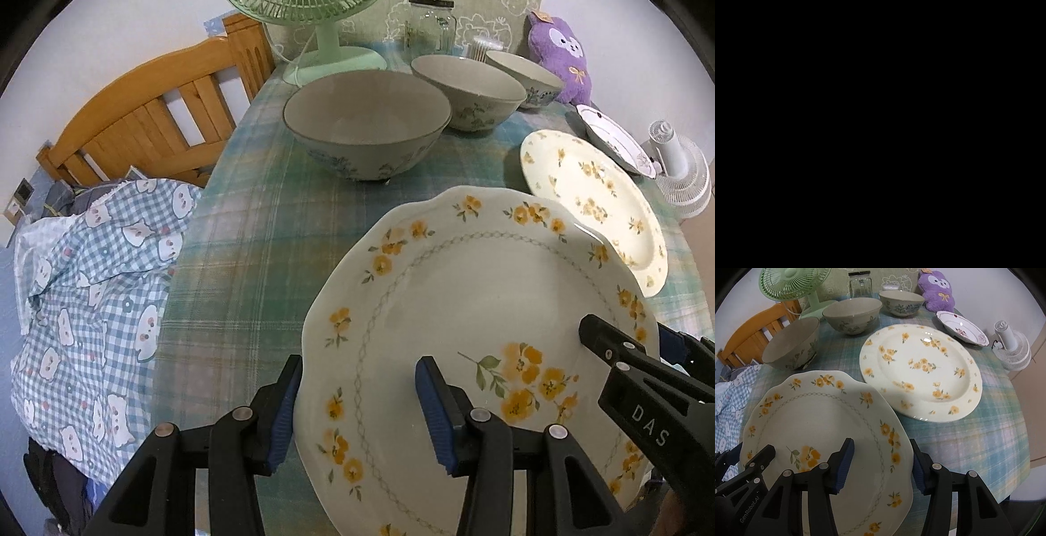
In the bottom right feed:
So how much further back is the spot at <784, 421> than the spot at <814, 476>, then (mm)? 67 mm
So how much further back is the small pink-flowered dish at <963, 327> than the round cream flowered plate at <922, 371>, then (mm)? 83 mm
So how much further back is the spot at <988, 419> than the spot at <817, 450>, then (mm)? 42 mm
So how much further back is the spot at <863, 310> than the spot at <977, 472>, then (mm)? 95 mm
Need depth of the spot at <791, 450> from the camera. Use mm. 122 mm
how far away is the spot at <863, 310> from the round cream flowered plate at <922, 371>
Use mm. 202 mm
